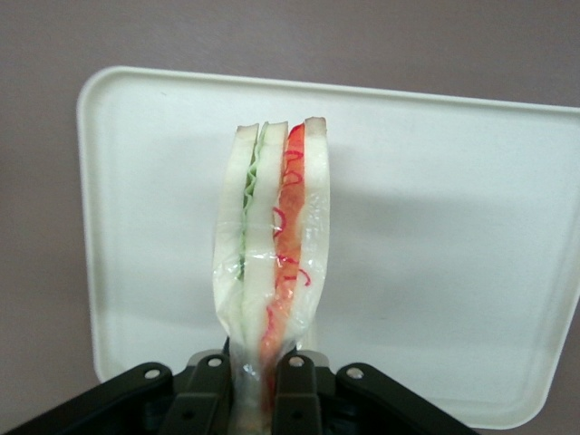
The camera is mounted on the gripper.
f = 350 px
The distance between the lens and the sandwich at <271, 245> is 5.2 in.
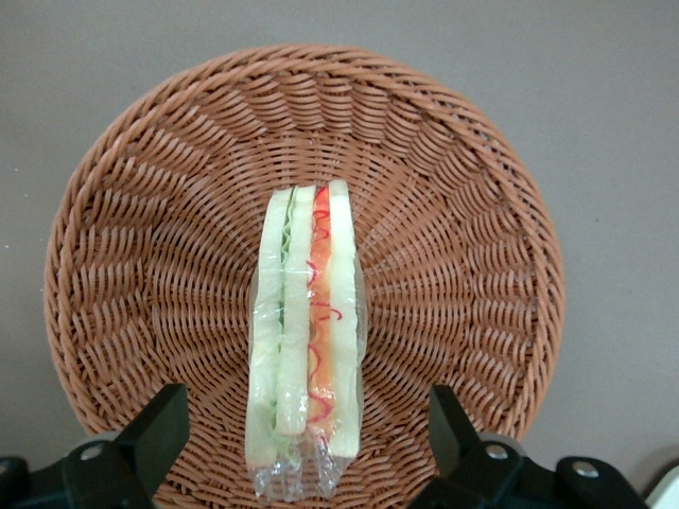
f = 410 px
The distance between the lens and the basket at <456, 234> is 10.6 in.
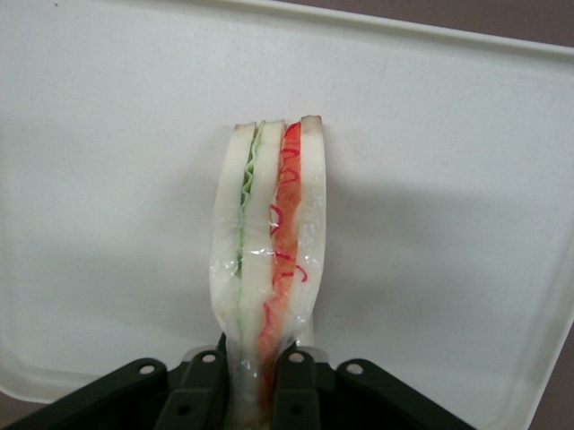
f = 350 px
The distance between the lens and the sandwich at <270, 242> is 5.2 in.
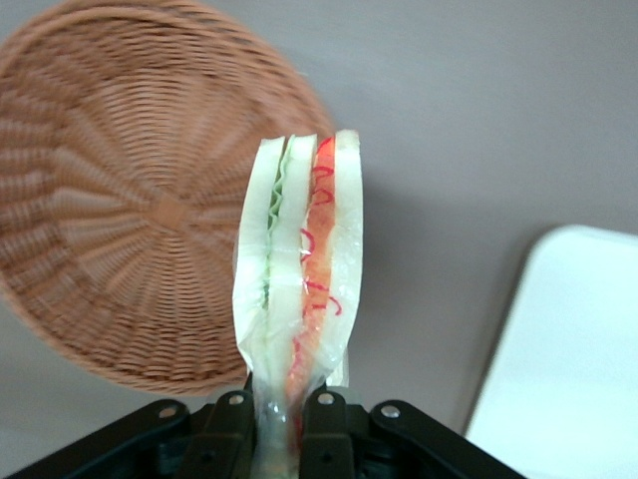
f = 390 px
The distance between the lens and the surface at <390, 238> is 12.8 in.
